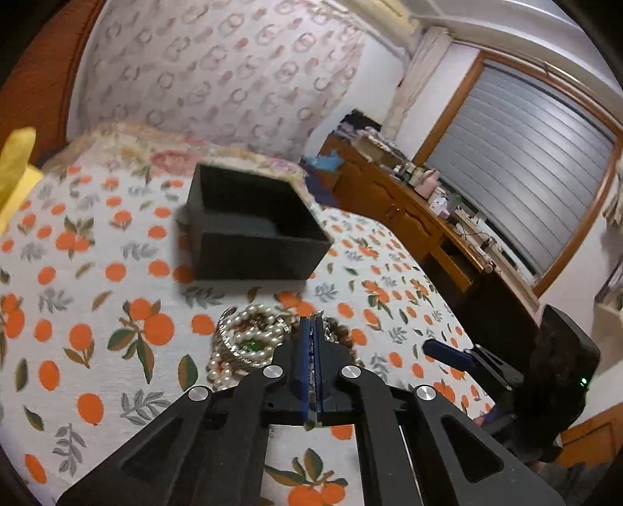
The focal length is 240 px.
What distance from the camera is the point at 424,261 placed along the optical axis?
1396mm

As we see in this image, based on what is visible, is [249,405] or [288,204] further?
[288,204]

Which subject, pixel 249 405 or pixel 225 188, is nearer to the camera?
pixel 249 405

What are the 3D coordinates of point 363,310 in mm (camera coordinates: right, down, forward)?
(64, 55, 282)

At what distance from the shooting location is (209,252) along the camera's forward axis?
17.7 cm

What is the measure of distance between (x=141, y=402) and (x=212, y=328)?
83 millimetres

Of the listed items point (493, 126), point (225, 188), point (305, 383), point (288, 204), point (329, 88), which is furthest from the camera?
point (329, 88)

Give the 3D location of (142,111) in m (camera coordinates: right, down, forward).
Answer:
(-1.324, -1.205, 1.235)

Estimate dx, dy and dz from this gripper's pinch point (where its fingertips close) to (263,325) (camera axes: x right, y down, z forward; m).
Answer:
(-0.038, 0.013, 0.055)

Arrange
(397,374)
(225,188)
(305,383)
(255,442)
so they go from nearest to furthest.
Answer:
(255,442) → (305,383) → (397,374) → (225,188)

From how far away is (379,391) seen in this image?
0.07 metres

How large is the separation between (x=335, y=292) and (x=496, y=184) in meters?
1.82

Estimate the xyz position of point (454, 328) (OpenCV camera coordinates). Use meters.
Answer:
(0.260, 0.115, 0.370)

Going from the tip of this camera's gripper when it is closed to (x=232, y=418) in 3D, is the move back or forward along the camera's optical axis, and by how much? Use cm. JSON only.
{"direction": "back", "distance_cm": 7.6}

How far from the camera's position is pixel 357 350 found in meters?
0.23

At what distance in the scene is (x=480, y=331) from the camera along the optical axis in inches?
27.30

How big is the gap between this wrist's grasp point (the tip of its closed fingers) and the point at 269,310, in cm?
7.1

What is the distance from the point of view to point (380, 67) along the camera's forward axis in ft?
5.50

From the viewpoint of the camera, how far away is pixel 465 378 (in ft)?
0.91

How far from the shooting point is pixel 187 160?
0.92 metres

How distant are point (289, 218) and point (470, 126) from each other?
208.7 cm

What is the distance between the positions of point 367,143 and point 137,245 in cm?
196.5

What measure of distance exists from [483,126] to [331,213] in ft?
6.34

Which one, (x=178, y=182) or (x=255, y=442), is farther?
(x=178, y=182)

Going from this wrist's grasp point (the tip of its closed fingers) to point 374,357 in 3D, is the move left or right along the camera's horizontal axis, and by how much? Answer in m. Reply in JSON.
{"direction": "right", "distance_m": 0.067}

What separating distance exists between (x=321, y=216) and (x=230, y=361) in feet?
1.02

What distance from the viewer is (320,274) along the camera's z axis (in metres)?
0.29
